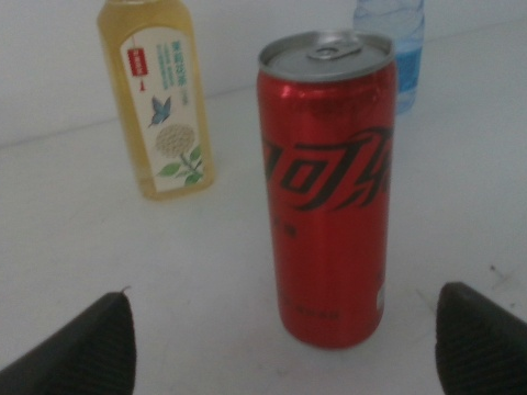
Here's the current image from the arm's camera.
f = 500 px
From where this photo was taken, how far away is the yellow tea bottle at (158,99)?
0.342 m.
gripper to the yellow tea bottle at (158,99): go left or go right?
Left.
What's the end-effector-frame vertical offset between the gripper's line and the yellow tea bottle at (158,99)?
0.013 m up.
